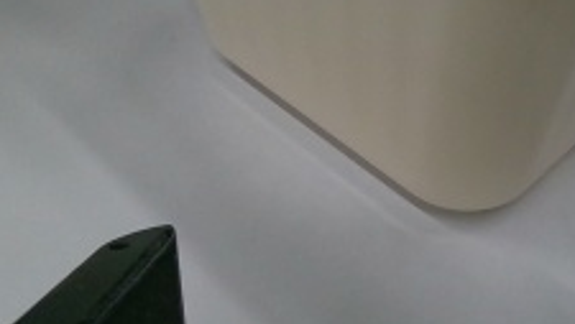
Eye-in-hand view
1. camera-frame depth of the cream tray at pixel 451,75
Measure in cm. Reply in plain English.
12 cm or so.
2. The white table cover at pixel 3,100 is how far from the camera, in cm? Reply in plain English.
About 20 cm.
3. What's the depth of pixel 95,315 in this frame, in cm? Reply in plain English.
7 cm or so.
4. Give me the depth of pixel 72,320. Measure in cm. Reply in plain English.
I'd say 7 cm.
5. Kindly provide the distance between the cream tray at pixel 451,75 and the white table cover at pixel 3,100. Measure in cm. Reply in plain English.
16 cm or so.
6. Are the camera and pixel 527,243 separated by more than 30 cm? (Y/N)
N.
